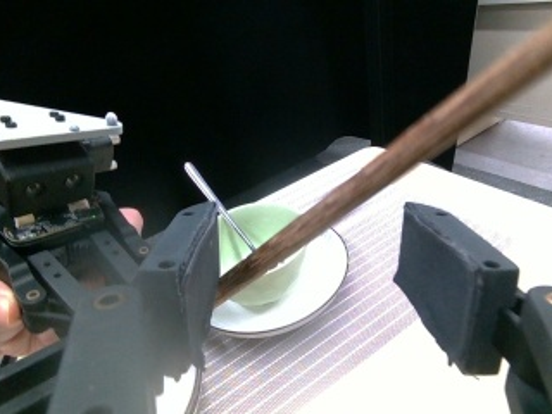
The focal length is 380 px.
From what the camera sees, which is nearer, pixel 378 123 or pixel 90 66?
pixel 90 66

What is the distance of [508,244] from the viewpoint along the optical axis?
40.3cm

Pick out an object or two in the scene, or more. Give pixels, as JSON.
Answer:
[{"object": "chopstick", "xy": [432, 130]}]

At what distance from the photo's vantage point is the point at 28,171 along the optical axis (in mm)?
168

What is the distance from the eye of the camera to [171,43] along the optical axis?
1.19 metres

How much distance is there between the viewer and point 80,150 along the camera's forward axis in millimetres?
184

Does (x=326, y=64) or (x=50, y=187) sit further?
(x=326, y=64)

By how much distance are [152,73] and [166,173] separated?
1.140ft

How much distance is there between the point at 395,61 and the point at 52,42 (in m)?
1.17

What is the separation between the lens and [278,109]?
5.108 ft

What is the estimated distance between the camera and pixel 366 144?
1.79 m

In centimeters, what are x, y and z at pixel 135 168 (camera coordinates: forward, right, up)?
(128.0, -48.0, 13.3)

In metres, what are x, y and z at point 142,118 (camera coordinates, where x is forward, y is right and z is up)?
(1.229, -0.439, 0.292)

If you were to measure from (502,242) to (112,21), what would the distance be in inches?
44.43

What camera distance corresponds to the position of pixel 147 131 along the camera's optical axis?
125.7 centimetres

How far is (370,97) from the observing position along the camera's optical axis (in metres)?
1.62

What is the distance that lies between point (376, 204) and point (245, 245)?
0.633 ft
